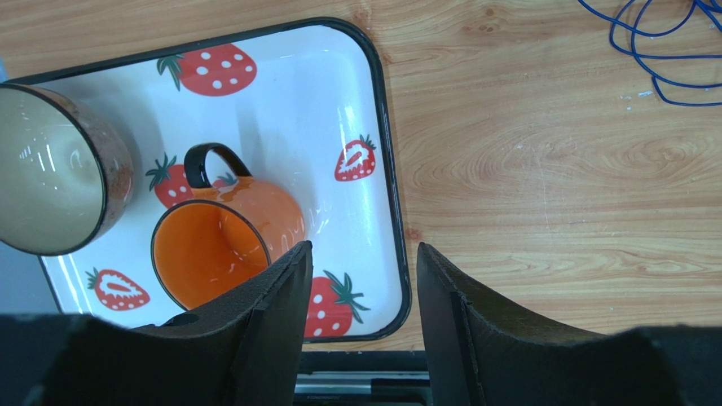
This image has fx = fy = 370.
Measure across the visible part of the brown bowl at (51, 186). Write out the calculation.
True size ≈ 12.0 cm
Edge pixels: (66, 97), (66, 254)
Size in the image = 254 - 97 = 157 px
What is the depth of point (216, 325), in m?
0.07
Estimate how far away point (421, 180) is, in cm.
30.0
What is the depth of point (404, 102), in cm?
28.5
